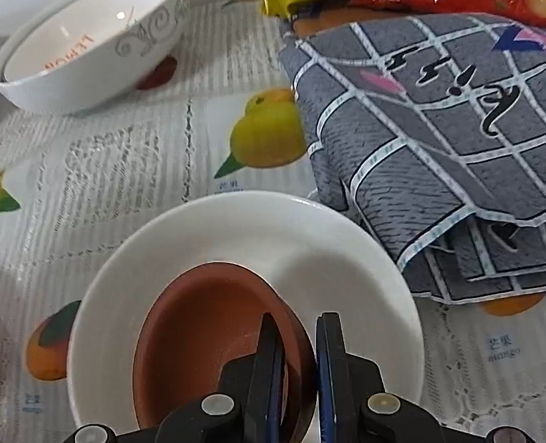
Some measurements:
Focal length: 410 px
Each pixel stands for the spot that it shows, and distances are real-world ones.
Calculate the distance from point column 303, row 80 to point column 243, row 50. A rough figure will do. Reply in plain English.
Estimated: 0.14m.
the depth at point column 260, row 416? A rough figure will do. Reply in plain English.
Around 0.07m.
Point column 303, row 80 vs point column 243, row 50: is the first one nearer the camera?
Yep.
Find the real distance, not the image one, between point column 45, row 83 and point column 221, row 51. A rough figure will do. Reply in plain English.
The distance is about 0.15m.
Determine the distance from point column 109, row 149 to point column 260, row 416. A rough figure will do. Reply in plain English.
Close to 0.25m.
Of point column 217, row 167 and point column 221, row 51, which lies nearer to the camera? Reply in plain English.
Point column 217, row 167 sits closer.
Estimate the distance between the camera and point column 109, row 149. A rough figure will do. Reply in plain English.
It's about 0.28m away.
